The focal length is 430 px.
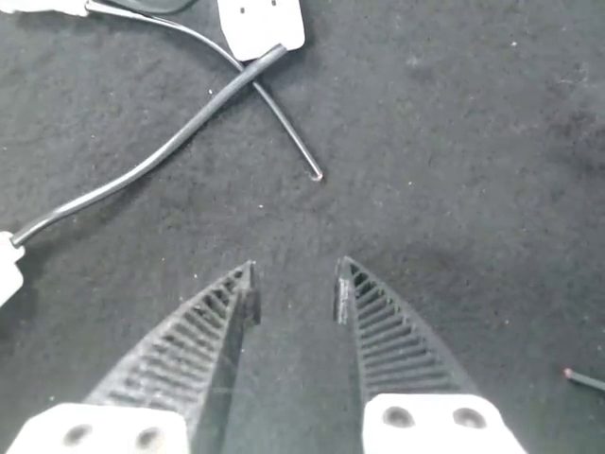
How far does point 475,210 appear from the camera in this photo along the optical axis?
162 mm

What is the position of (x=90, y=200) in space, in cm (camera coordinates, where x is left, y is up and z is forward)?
(8.5, 0.9, 17.7)

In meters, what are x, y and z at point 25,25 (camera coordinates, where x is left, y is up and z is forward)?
(0.121, 0.088, 0.191)

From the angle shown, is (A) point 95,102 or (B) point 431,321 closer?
(B) point 431,321

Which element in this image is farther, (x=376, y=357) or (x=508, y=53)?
(x=508, y=53)

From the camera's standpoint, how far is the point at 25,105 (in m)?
0.19

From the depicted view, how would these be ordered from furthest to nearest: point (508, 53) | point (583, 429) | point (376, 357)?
point (508, 53), point (583, 429), point (376, 357)

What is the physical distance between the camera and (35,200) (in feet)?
0.59

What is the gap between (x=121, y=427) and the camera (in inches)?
2.90

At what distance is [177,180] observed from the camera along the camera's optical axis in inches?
6.92

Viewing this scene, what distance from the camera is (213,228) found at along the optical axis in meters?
0.17

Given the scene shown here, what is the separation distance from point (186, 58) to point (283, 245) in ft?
0.29

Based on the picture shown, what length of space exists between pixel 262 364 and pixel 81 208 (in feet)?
0.32

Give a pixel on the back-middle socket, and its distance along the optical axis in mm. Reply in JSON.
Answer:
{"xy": [260, 24], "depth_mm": 163}

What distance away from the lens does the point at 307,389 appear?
0.16 m

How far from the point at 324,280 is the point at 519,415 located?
83mm

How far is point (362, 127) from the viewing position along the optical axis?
0.17 meters

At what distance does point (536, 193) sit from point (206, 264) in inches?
5.06
